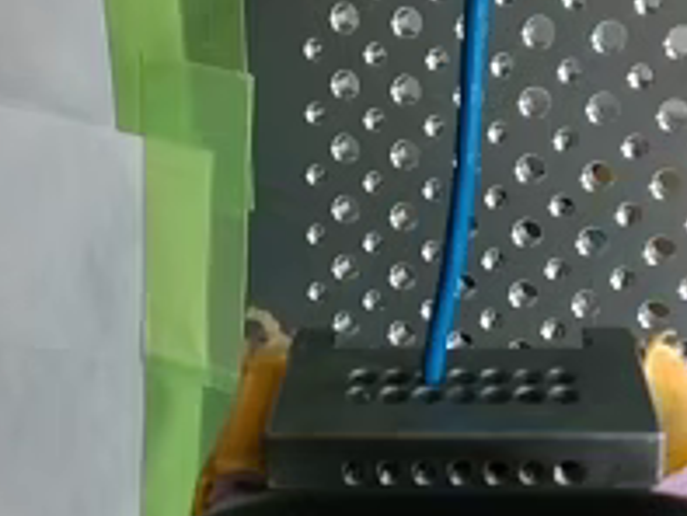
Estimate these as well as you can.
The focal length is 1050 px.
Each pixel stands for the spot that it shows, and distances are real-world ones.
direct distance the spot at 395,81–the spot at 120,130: 102 millimeters
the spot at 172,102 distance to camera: 349 millimeters
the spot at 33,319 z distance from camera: 411 millimeters
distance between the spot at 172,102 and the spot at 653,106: 156 millimeters
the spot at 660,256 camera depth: 301 millimeters
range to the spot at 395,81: 315 millimeters
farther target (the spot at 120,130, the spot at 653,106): the spot at 120,130
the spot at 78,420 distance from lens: 418 millimeters
